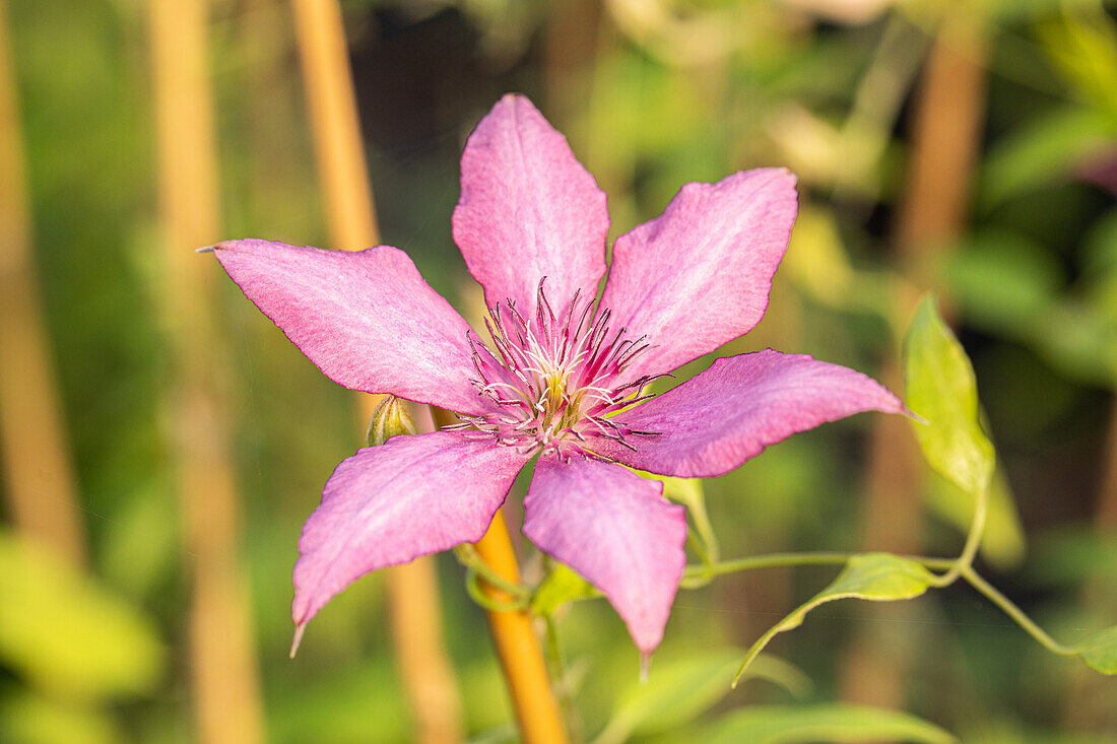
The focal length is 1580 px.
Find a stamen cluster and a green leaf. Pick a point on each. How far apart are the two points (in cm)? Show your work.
Stamen cluster: pixel (555, 378), depth ≈ 23.9 cm
Green leaf: pixel (946, 402), depth ≈ 23.4 cm
Gap in the image plane ≈ 5.8 cm
Depth gap = 23.9 - 23.4 = 0.5 cm
Distance = sqrt(gap in the image plane^2 + depth gap^2) = sqrt(5.8^2 + 0.5^2) = 5.8 cm
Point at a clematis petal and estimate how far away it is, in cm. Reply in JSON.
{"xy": [741, 411], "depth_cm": 20.4}
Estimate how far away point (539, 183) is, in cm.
22.9
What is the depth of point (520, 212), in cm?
22.9
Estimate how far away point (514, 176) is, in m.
0.228
